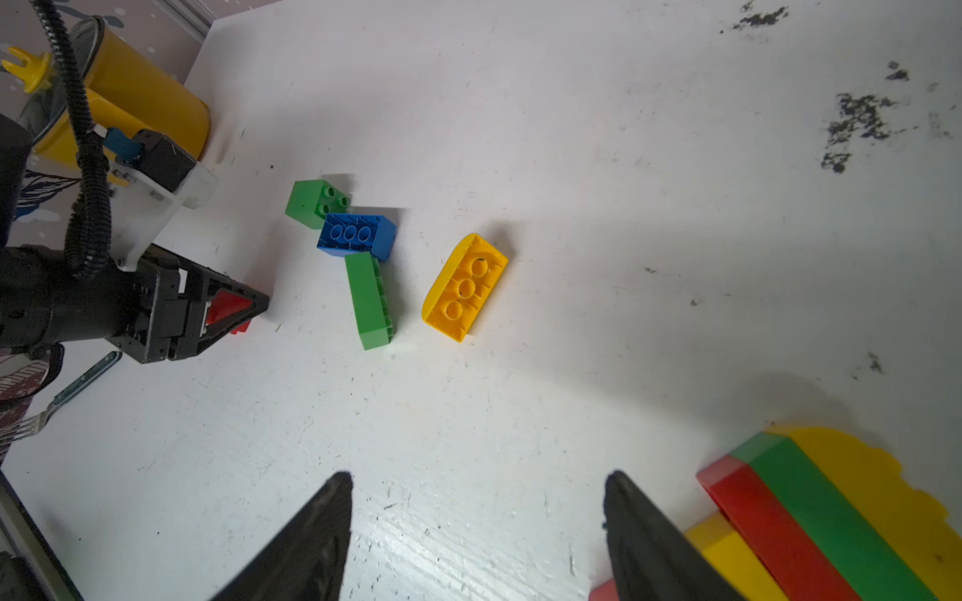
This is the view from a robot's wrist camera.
**Is the arm lined up on the small green brick at [376, 328], give or take 3.8cm?
1. No 2. Yes**
1

**How far off are the gripper fingertips from the blue brick at [352, 234]?
1. 7.1cm 2. 13.3cm 3. 3.8cm 4. 25.0cm**
4

**Sideways distance, fingertips to the long green brick at [860, 554]?
1. 14.0cm left 2. 14.0cm right**
2

**How far is the small green brick at [376, 328] beyond where the jaws currently end, along the gripper axis?
1. 53.4cm 2. 27.5cm 3. 14.1cm 4. 7.3cm**
3

**How far forward until the jaws are level with the long green brick at [860, 554], in cm?**
1.0cm

**My camera shows the long green brick at [860, 554]; should I move up or down in this frame to point straight at it?
1. down 2. up**
1

